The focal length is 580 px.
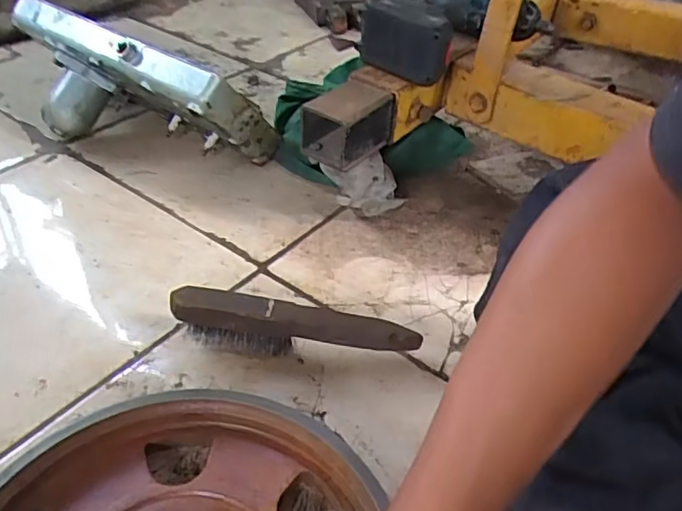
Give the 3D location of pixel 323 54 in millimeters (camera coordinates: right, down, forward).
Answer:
(-33, -377, 1093)

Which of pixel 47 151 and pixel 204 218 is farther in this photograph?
pixel 47 151

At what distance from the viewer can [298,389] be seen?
1.802 feet

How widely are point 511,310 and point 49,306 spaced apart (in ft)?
1.595

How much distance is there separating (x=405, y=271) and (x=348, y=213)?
0.118 m

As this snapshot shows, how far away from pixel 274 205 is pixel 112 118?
1.071 ft

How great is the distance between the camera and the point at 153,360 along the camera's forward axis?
1.825 ft

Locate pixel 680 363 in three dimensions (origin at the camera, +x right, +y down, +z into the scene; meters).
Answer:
(0.194, 0.062, 0.334)

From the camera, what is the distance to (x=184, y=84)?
68.1 centimetres

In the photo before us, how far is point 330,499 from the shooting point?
45.7 cm

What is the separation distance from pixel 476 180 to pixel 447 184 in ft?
0.146

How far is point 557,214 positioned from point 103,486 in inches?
14.79

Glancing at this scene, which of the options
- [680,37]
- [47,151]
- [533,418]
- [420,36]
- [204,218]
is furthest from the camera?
[680,37]

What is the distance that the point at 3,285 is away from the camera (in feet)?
2.001

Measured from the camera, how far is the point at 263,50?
1119 millimetres

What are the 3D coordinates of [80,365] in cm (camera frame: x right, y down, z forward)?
(-24.7, 10.4, 55.2)

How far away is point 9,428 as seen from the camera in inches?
19.48

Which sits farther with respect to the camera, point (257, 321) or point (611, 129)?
point (611, 129)

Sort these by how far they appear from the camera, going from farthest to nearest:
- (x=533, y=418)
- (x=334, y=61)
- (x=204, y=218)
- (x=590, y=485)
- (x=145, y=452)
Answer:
(x=334, y=61) > (x=204, y=218) > (x=145, y=452) > (x=590, y=485) > (x=533, y=418)

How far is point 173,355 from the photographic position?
0.561 metres

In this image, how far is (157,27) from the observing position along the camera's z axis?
114.0cm

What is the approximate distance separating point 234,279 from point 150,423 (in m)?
0.218
